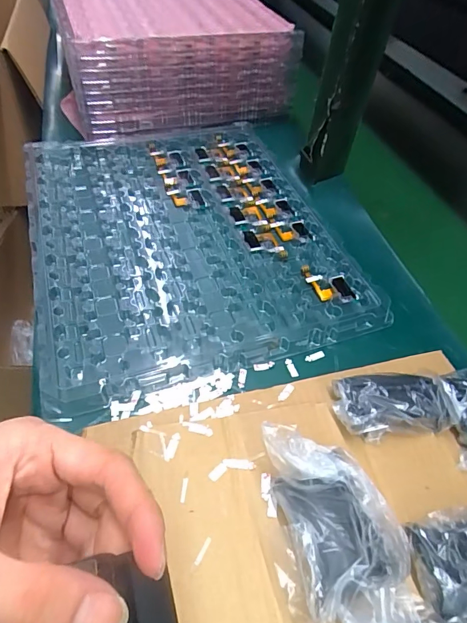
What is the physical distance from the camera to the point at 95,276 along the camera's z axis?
0.39 meters

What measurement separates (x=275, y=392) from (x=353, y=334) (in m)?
0.10

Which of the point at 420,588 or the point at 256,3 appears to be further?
the point at 256,3

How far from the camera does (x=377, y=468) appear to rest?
0.915ft

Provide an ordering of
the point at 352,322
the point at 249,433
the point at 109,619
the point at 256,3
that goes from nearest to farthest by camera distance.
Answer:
the point at 109,619, the point at 249,433, the point at 352,322, the point at 256,3

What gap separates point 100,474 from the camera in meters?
0.17

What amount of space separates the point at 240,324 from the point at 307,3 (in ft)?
5.24

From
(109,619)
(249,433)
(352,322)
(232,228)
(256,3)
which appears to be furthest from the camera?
(256,3)

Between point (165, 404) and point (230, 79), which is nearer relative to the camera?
point (165, 404)

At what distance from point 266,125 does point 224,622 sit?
599 millimetres

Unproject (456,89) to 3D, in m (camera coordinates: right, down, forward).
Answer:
(0.466, -0.463, 0.845)

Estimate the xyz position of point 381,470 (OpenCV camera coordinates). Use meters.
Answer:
(0.101, 0.109, 0.278)

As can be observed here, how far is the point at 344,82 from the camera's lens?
0.41m

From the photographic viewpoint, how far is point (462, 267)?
64.3 centimetres

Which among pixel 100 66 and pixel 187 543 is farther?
pixel 100 66

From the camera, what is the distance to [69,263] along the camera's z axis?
1.301 ft

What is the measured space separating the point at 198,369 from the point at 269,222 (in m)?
0.21

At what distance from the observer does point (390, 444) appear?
29.0cm

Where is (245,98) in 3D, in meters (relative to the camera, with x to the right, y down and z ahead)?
(0.018, -0.308, 0.585)

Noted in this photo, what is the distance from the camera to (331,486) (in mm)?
248

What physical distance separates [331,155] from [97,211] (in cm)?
27.9

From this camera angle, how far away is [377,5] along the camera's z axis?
14.33 inches

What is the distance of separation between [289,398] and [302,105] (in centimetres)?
47.9
